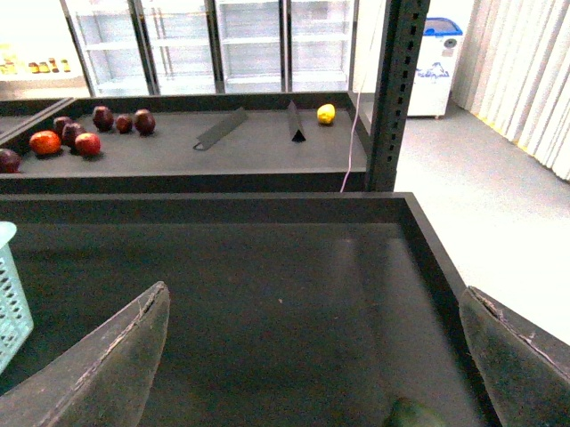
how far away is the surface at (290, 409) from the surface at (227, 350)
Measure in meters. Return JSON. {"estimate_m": 0.134}
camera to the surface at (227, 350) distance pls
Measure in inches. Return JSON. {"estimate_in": 21.6}
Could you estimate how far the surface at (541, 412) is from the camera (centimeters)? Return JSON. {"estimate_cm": 7.3}
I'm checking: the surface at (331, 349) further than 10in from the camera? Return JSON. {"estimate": true}
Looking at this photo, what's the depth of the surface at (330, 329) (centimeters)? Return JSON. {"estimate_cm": 57.8}
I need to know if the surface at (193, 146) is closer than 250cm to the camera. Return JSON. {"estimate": true}
